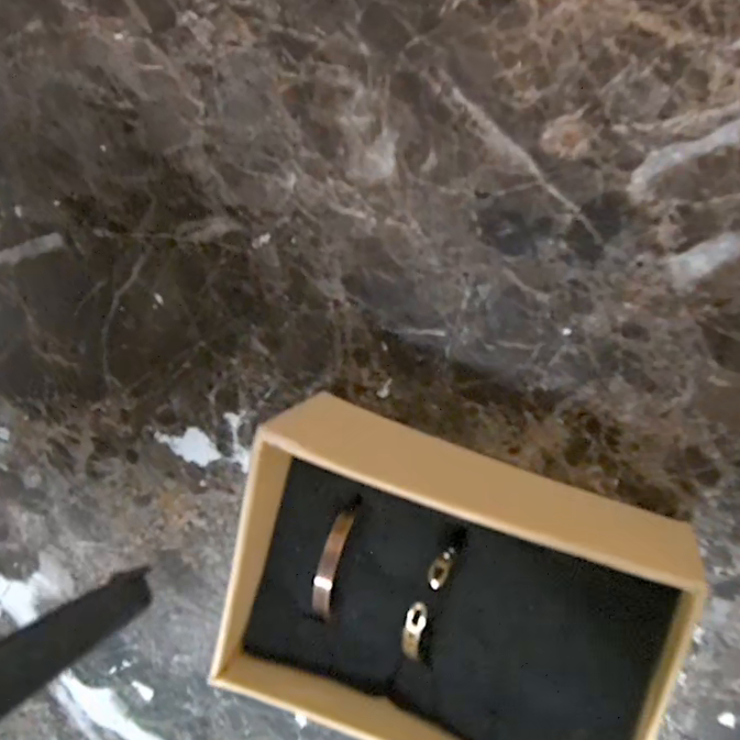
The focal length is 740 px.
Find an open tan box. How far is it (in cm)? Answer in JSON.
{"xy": [490, 486], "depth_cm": 13.0}
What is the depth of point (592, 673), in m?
0.125
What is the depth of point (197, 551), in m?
0.161
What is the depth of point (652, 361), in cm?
13.6
